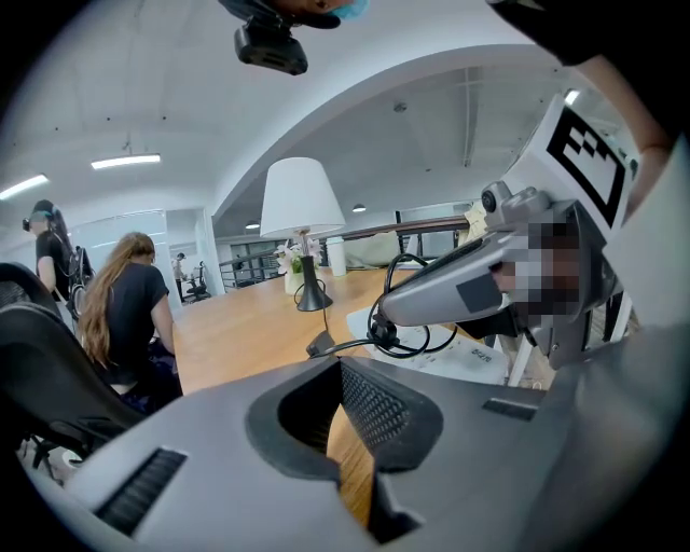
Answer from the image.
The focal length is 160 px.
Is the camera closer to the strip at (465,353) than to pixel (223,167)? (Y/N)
Y.

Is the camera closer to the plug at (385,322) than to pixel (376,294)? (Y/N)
Y.

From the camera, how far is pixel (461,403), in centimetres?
4.1 centimetres.

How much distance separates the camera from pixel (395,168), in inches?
157.5 inches.

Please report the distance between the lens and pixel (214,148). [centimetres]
230.0 centimetres.

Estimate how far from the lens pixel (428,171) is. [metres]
4.136 metres.

